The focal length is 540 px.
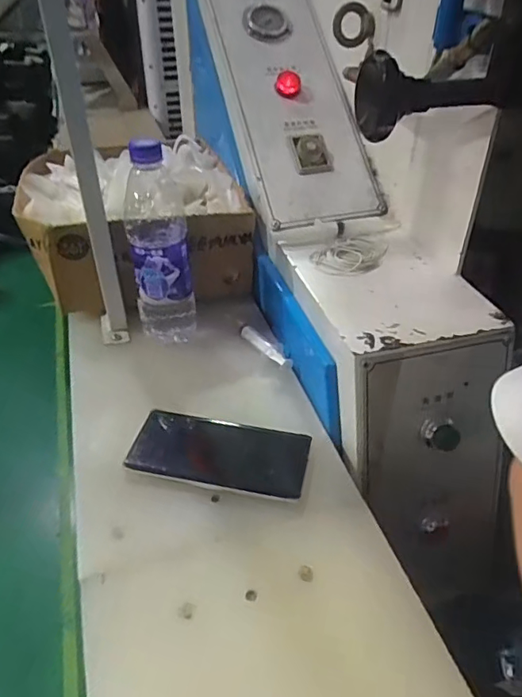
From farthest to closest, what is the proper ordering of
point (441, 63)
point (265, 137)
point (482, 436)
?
point (265, 137) → point (482, 436) → point (441, 63)

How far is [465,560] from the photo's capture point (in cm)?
55.0

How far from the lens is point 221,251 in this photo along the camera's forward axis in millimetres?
678

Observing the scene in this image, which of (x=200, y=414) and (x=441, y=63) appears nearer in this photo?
(x=441, y=63)

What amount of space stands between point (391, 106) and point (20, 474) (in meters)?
0.486

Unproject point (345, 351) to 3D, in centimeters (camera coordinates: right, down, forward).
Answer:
(7.6, 0.3, 48.2)

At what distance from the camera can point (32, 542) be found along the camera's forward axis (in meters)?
0.480

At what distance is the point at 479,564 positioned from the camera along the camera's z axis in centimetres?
55.1

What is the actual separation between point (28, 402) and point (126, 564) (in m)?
0.298

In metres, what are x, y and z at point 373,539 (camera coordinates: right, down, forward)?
(0.090, 0.153, 0.431)

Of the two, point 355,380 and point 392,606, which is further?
point 355,380

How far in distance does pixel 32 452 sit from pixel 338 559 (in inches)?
13.54

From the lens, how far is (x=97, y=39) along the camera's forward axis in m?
1.387

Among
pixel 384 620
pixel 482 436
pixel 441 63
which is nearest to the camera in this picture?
pixel 384 620

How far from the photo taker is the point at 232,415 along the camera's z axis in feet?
1.731

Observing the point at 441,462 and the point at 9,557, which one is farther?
the point at 441,462

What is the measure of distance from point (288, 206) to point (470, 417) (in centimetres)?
33.1

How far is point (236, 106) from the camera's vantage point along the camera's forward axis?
727mm

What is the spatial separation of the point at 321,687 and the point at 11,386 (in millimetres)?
492

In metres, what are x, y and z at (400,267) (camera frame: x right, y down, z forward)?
(0.153, -0.090, 0.592)

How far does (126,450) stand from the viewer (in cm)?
50.5

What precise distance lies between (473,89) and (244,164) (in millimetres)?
344

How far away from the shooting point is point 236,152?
738 millimetres
